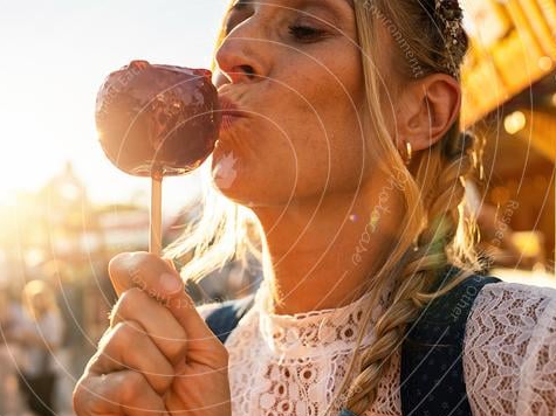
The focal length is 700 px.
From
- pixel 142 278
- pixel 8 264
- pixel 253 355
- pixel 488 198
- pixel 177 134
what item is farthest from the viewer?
pixel 8 264

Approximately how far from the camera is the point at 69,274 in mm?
7365

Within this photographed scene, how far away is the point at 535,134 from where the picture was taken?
643 cm

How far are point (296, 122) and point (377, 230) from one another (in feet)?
1.20

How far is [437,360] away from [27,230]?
3.86 m

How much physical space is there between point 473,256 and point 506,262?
7.98 metres

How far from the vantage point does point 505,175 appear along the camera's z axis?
1276 cm

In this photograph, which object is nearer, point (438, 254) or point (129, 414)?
point (129, 414)

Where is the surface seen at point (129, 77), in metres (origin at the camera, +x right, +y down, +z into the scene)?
(-0.30, -0.27, 1.42)

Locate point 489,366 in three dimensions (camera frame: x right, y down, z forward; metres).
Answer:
(0.40, 0.30, 1.35)

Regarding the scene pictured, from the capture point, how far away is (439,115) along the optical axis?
1706 millimetres

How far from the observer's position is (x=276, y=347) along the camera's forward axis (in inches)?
69.5

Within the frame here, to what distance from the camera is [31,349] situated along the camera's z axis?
217 inches

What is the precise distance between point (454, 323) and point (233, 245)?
84cm

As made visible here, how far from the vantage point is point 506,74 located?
477cm

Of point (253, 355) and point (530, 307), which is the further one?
point (253, 355)

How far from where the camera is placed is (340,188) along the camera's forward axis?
160cm

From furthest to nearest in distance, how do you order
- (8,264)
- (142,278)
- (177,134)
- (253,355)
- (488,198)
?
(8,264)
(488,198)
(253,355)
(177,134)
(142,278)

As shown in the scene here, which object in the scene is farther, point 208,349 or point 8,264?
point 8,264

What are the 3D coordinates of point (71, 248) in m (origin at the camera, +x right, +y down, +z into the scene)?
(-1.75, 0.34, 5.84)

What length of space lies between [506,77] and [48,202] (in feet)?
11.3

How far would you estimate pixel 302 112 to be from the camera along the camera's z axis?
151 cm

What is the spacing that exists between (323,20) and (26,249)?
21.2 ft
